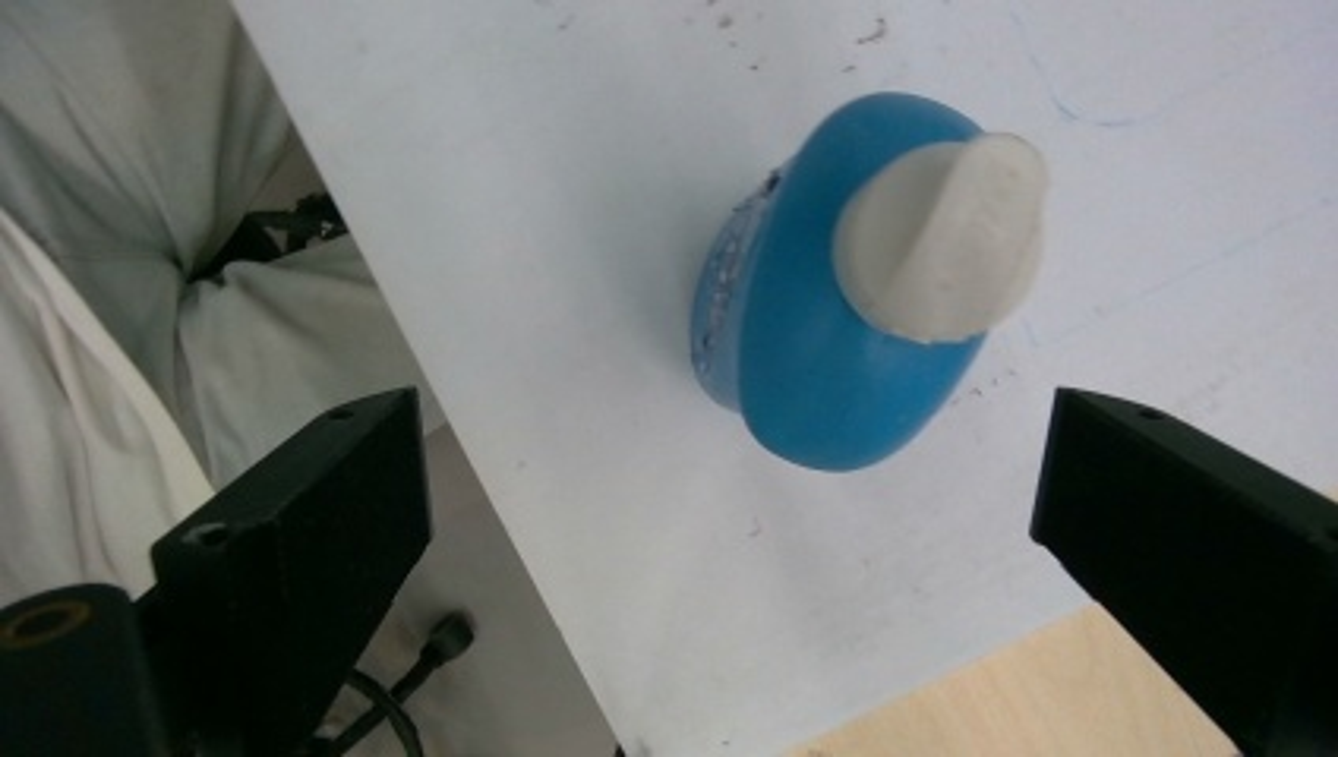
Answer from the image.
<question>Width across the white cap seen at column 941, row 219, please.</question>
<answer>3.2 centimeters</answer>
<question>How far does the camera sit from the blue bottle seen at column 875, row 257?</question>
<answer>11.3 centimeters</answer>
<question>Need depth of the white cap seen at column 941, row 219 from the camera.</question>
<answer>10.6 centimeters</answer>
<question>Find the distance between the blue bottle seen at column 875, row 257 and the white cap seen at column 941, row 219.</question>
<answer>1.2 centimeters</answer>
